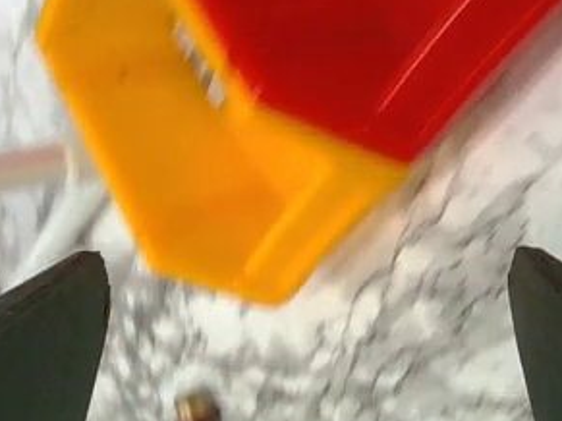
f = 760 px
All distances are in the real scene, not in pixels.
point (186, 182) to point (267, 114) straight line ... 4.9 inches
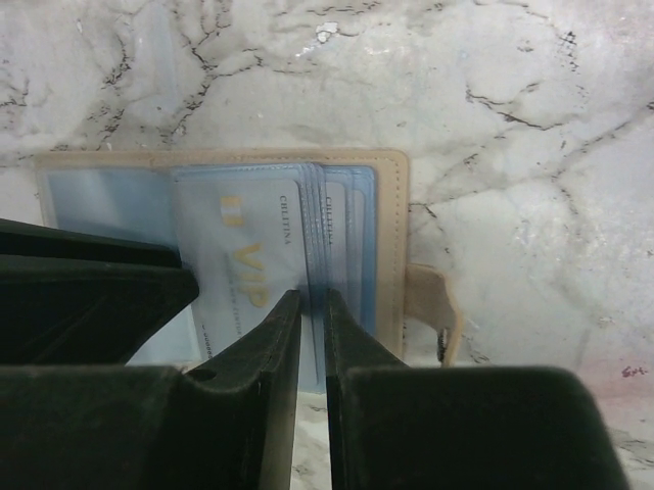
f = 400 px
point (401, 218) to point (253, 365) straight line ... 3.2 inches
